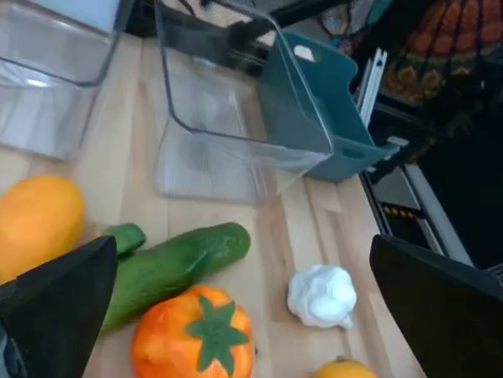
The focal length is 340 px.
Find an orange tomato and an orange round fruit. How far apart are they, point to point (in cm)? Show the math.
Orange tomato: at (188, 333), depth ~ 20.2 cm
Orange round fruit: at (31, 228), depth ~ 21.1 cm
Difference in the image plane ~ 11.6 cm
Depth difference = 21.1 - 20.2 = 0.9 cm
Straight-line distance = sqrt(difference in the image plane**2 + depth difference**2) = sqrt(11.6**2 + 0.9**2) = 11.6 cm
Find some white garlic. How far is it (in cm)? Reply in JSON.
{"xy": [324, 296], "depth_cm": 27.6}
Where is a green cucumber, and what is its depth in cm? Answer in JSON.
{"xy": [173, 263], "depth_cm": 25.3}
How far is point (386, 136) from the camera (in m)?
0.645
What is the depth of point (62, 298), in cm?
7.6
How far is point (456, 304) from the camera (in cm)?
7.4
